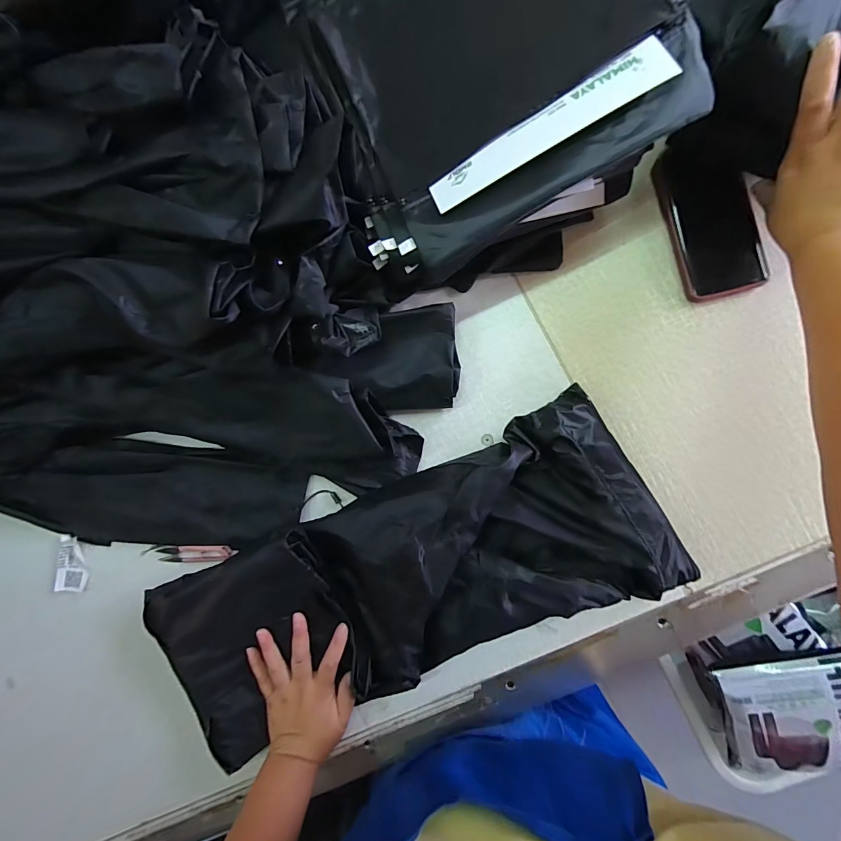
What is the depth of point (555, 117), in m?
0.327
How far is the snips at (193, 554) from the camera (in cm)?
48.9
